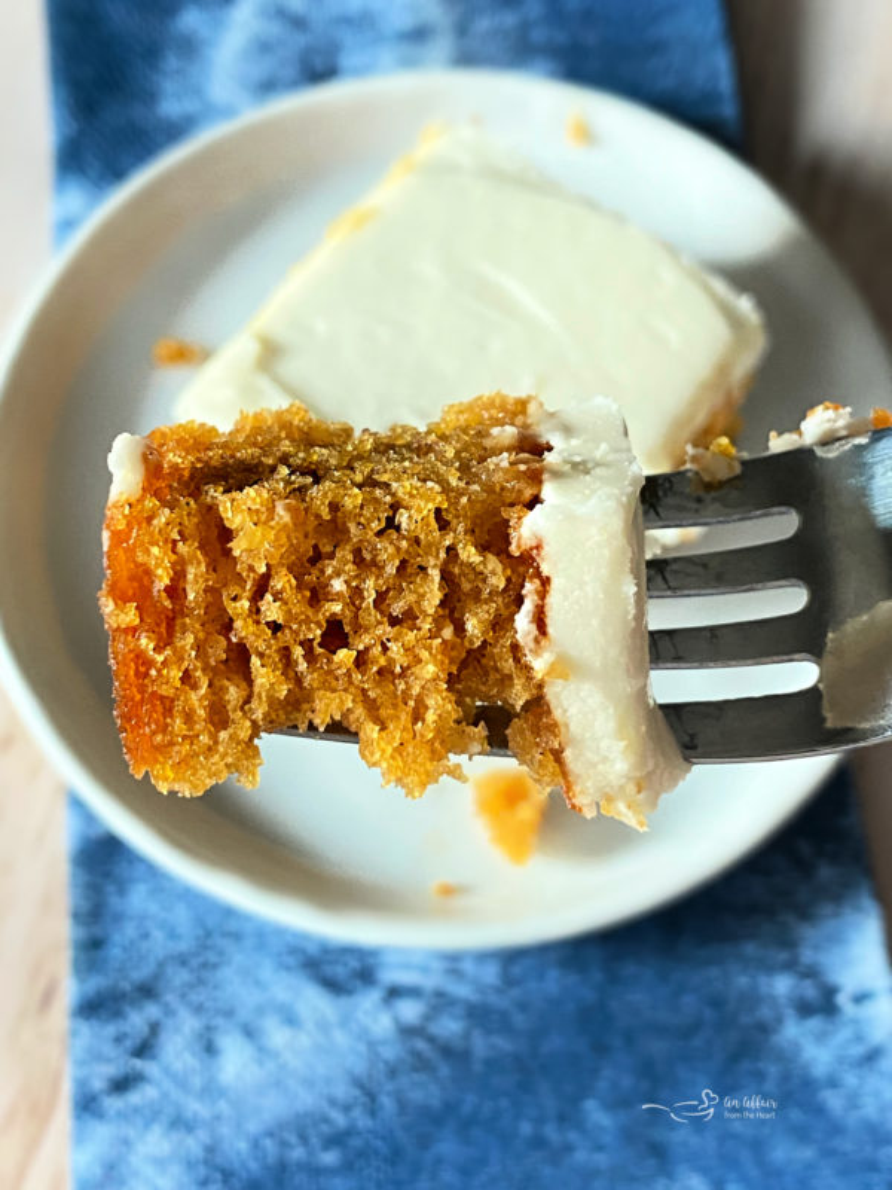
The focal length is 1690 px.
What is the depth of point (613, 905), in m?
0.274
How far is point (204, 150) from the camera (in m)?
0.325
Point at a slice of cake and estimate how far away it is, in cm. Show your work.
Pixel: (489, 310)
Opposite edges: (266, 305), (761, 319)
Size in the image = √((761 - 266)² + (319 - 305)²) = 495 px
Actual size ≈ 8.9 cm
Distance = focal length · actual size / size in the image = 1690 · 8.9 / 495 = 30.4 cm
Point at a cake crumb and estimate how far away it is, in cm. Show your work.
Pixel: (510, 811)
Opposite edges: (498, 769), (524, 863)
Size in the image = √((524 - 498)² + (863 - 769)²) = 98 px
Actual size ≈ 1.6 cm
Distance = focal length · actual size / size in the image = 1690 · 1.6 / 98 = 27.6 cm
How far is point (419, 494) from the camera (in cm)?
22.0
